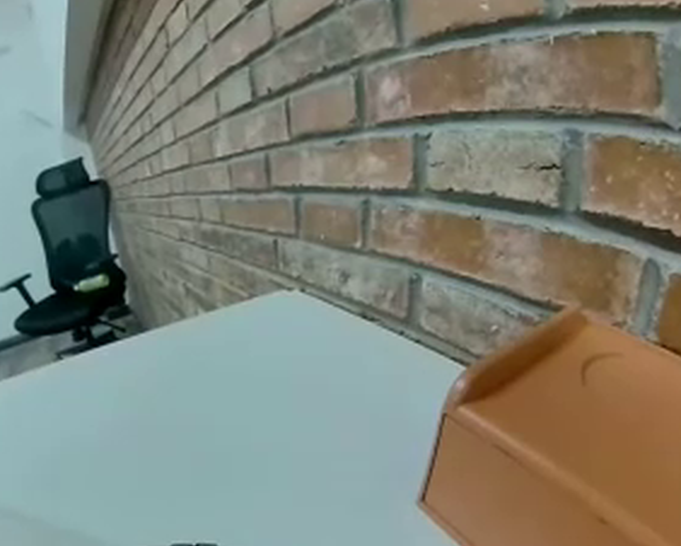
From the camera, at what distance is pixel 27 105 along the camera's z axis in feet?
5.846

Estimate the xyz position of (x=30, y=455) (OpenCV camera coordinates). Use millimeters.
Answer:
(-218, 126, 175)

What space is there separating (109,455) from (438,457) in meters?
0.204

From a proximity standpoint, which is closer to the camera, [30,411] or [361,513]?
[361,513]

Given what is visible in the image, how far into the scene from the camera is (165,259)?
3.549 ft

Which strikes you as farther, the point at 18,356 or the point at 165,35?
the point at 18,356

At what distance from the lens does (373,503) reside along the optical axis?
17.6 cm

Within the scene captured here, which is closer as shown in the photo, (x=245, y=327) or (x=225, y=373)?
(x=225, y=373)

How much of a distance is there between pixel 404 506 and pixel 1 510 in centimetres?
24.7

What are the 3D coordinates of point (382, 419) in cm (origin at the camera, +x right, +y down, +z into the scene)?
(3.3, 9.6, 24.6)

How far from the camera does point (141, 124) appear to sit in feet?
3.040

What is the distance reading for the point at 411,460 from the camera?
0.210 metres

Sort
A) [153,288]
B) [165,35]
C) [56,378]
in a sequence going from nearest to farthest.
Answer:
[56,378] → [165,35] → [153,288]

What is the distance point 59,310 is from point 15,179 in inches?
46.50

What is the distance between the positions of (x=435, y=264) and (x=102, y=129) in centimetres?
172.0

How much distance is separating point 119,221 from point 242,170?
147.2 cm

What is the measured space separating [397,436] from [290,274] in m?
0.314

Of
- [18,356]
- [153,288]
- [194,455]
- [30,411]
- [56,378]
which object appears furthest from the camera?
[18,356]

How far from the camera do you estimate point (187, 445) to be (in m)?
0.207

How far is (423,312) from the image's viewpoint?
34.3 cm

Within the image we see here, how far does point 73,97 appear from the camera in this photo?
138.0 centimetres

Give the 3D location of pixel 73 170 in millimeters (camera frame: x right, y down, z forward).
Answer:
(-1299, -620, 1584)

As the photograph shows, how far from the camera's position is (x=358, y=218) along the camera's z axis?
386 mm
